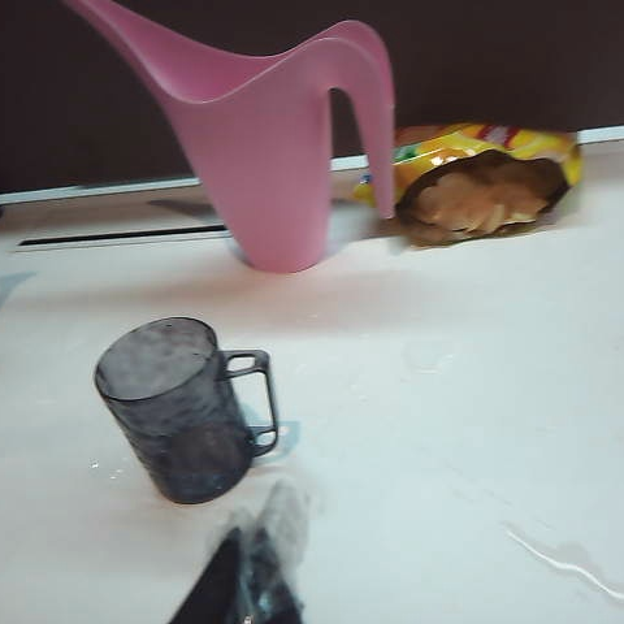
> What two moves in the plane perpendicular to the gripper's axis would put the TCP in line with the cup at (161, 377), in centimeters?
9 left / 15 down
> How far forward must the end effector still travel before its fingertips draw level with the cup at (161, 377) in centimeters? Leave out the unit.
23
